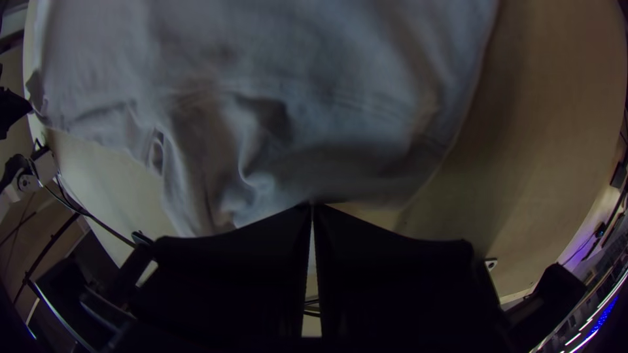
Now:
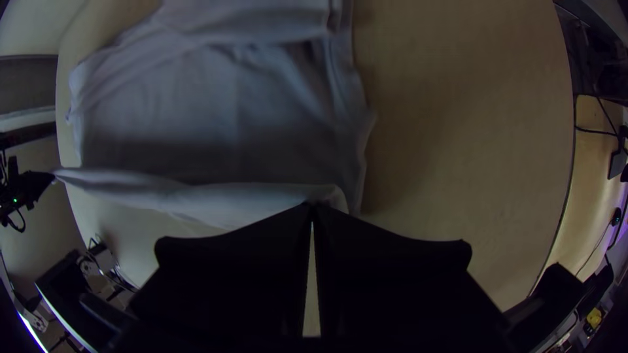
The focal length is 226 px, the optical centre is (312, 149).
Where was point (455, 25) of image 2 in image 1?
out of view
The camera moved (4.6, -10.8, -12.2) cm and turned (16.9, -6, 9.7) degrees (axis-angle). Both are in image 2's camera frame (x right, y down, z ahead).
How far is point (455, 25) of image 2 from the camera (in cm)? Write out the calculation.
Same point in image 1: out of view, so can't triangulate
Depth: about 15.9 cm
